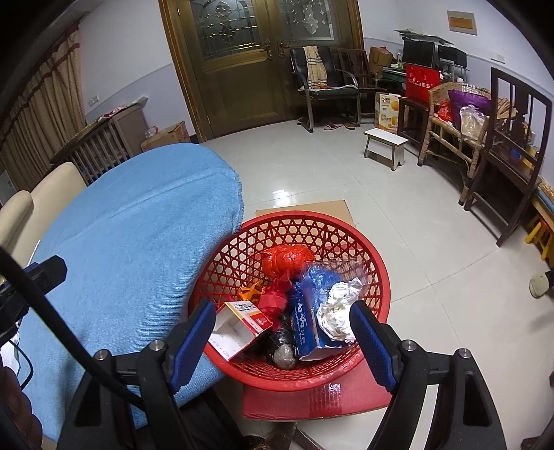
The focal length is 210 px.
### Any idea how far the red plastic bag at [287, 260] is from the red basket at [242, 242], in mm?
around 79 mm

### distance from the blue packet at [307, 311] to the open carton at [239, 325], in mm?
around 91 mm

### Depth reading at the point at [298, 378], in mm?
around 178 mm

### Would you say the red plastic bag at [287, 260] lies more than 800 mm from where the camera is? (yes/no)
no

